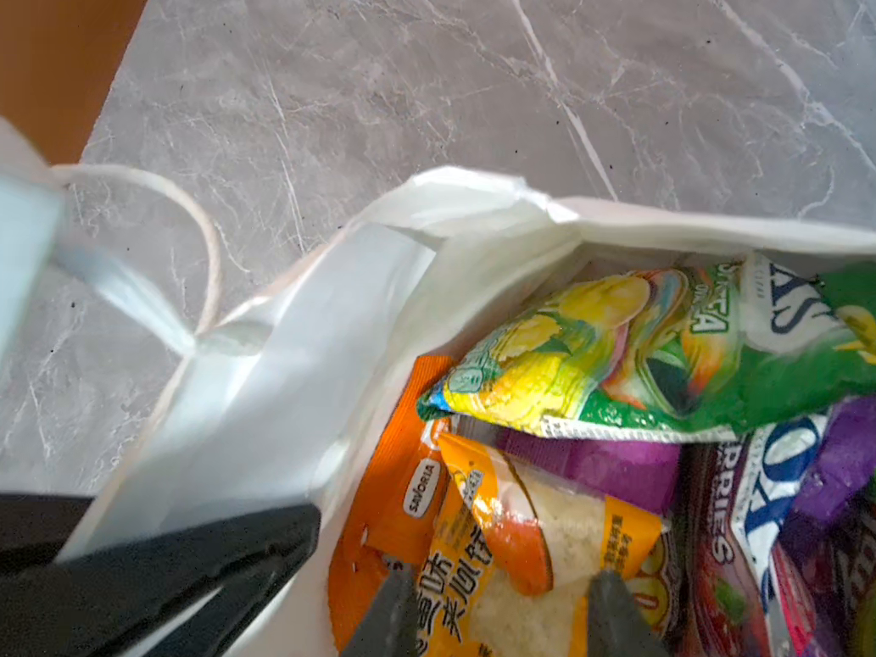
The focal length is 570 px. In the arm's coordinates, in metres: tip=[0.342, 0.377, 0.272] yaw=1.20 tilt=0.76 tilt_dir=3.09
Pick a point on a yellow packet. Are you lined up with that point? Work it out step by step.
Yellow packet: at (530, 602)
Spot straight below the gripper: (577, 516)
Offset right in the image ≈ -0.017 m
Offset up in the image ≈ -0.027 m
Image right, in the arm's axes = (cos(yaw), sin(yaw)) = (cos(1.20), sin(1.20)) = (0.362, 0.932)
Image up, in the arm's axes = (-sin(yaw), cos(yaw)) = (-0.932, 0.362)
Move = offset right × image right + offset up × image up = -0.017 × (0.362, 0.932) + (-0.027) × (-0.932, 0.362) = (0.019, -0.026) m
Target = tip + move = (0.342, 0.377) + (0.019, -0.026) = (0.361, 0.351) m
Distance to move = √(0.019² + (-0.026)²) = 0.032 m
Lined up (within 0.02 m)? 0.032 ≥ 0.02, so no
